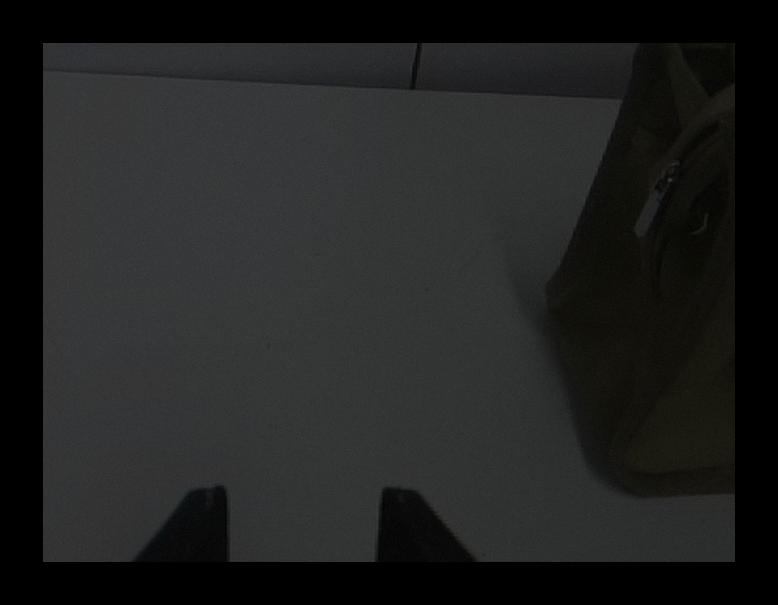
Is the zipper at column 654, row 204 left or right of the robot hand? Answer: right
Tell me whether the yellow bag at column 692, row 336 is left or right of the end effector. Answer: right
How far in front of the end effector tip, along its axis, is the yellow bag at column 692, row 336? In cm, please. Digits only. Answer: 21.4
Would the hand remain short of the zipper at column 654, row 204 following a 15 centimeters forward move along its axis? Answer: Yes
